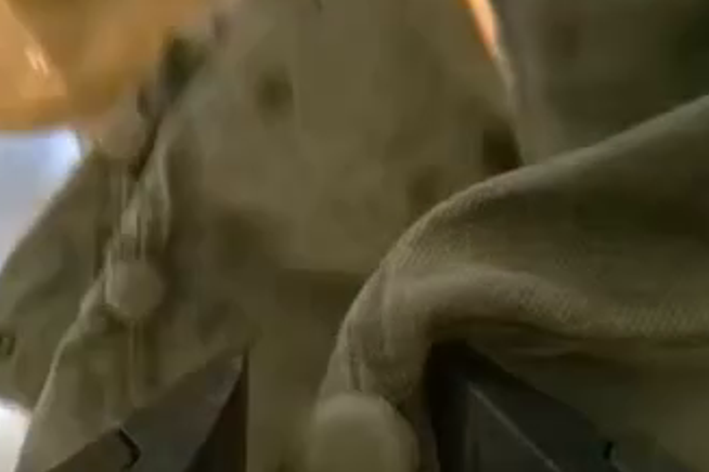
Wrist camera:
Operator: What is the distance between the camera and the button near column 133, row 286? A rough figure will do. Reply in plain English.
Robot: 7 inches, roughly.
